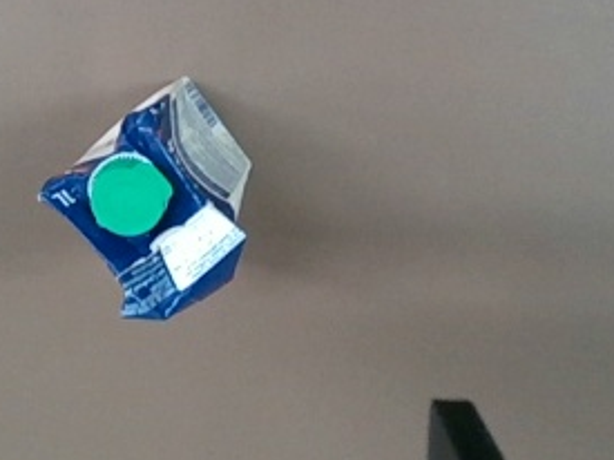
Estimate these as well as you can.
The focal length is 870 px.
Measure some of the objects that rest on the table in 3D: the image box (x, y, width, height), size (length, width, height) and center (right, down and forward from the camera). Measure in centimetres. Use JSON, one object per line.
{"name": "blue milk carton", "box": [40, 78, 210, 241], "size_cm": [7.8, 6.8, 19.2], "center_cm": [-7.0, -2.8, 45.2]}

